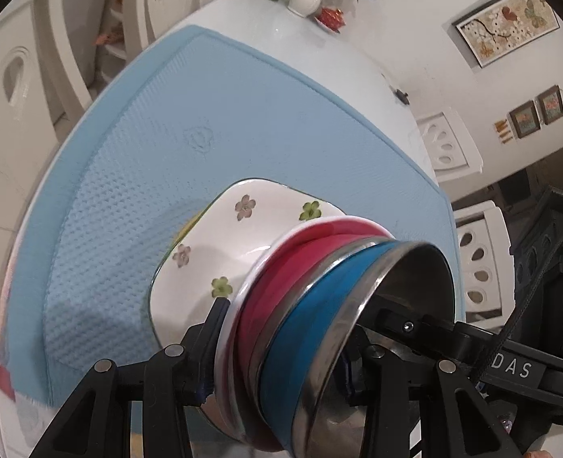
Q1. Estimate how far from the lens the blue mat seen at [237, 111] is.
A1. Maybe 25.2 cm.

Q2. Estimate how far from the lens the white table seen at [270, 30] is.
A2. Maybe 41.8 cm.

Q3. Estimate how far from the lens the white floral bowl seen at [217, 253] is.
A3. Maybe 15.3 cm.

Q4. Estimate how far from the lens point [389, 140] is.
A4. Maybe 46.4 cm.

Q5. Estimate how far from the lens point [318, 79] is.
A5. Maybe 42.8 cm.

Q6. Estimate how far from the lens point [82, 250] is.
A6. Maybe 12.9 cm.

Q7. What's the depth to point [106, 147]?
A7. I'd estimate 15.9 cm.

